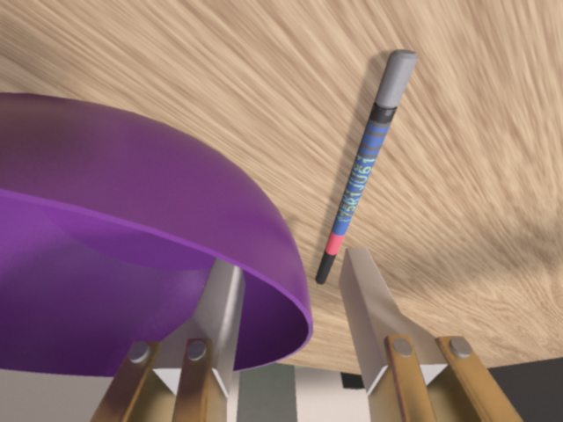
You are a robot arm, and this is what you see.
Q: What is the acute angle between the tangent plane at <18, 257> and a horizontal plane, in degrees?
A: 58
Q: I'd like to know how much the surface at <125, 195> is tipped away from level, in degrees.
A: 89
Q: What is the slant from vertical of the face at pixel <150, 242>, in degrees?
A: 90
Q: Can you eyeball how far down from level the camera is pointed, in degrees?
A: 44
